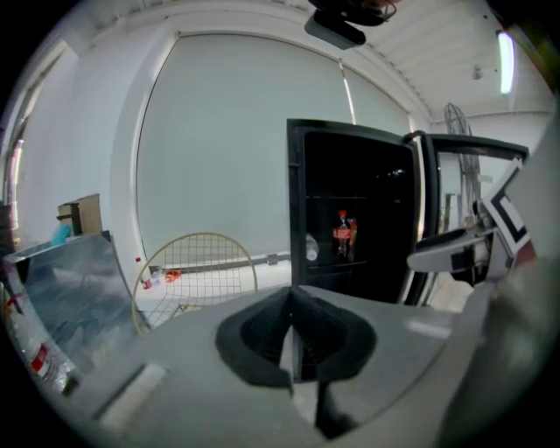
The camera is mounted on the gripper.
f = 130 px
As for the spot at x=269, y=136 and the bottle at x=342, y=232, the farther away is the spot at x=269, y=136.
The spot at x=304, y=218 and the spot at x=245, y=310 differ in depth, and the closer of them is the spot at x=245, y=310.
In this image, the depth of the spot at x=174, y=273 is roughly seventy-six centimetres.
From the lens, the spot at x=219, y=259 is about eighty-four centimetres away.
The camera sees the spot at x=241, y=205 at a depth of eighty-four centimetres.
distance from the spot at x=219, y=259 to the bottle at x=342, y=232 is roughly eighty centimetres
Along the camera's viewing axis, the spot at x=206, y=186 is seventy-six centimetres out.
The Euclidean distance from the spot at x=174, y=273 to the spot at x=206, y=186 measures sixty-seven centimetres.
